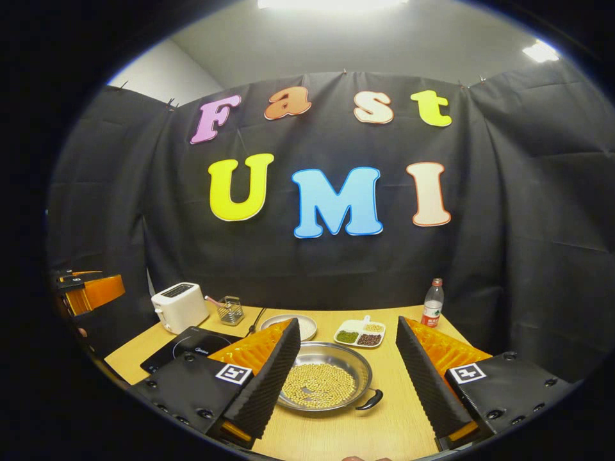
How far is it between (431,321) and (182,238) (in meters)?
1.15

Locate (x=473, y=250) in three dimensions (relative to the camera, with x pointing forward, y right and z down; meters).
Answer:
(0.664, 0.701, 0.093)

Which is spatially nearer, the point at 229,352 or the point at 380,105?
the point at 229,352

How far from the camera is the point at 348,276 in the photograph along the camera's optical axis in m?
0.81

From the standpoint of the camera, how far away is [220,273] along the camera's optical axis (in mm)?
910

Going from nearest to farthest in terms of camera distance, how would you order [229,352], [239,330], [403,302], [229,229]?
[229,352], [239,330], [403,302], [229,229]

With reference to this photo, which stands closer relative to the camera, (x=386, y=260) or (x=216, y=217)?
(x=386, y=260)

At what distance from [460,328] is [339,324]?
61.0cm

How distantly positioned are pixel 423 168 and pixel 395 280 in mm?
547

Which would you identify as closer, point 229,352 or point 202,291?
point 229,352

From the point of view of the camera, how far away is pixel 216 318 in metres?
0.75

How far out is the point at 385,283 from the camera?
0.78 m

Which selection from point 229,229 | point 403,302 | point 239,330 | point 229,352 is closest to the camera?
point 229,352

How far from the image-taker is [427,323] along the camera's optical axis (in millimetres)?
509

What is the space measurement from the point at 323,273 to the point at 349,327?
0.905ft

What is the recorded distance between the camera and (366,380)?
320mm

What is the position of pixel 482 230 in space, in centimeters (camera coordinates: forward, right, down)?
(64.5, 73.6, -0.7)

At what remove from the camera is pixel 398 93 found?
0.70 metres

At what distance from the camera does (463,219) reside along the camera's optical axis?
0.68m

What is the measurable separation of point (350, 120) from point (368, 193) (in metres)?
0.38

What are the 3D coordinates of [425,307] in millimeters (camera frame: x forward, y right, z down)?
(529, 362, 279)

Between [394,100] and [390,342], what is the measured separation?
1.12m

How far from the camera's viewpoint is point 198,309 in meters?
0.70
